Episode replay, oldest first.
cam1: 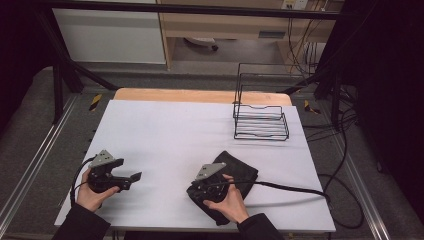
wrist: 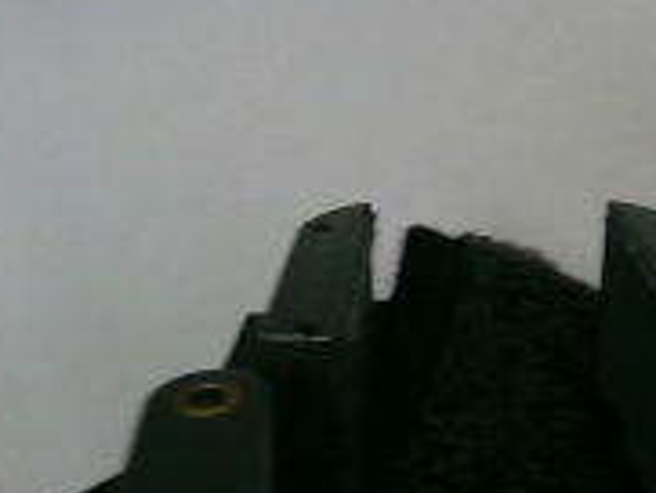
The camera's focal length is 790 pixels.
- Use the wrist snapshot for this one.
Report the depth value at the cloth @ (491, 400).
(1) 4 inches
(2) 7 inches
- (1)
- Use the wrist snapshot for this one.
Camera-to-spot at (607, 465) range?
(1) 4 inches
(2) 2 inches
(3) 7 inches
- (1)
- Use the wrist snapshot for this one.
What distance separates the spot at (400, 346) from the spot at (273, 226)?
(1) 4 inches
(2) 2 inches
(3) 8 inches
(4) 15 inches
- (2)
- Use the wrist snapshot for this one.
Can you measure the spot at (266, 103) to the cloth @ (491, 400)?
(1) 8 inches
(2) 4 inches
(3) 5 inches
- (2)
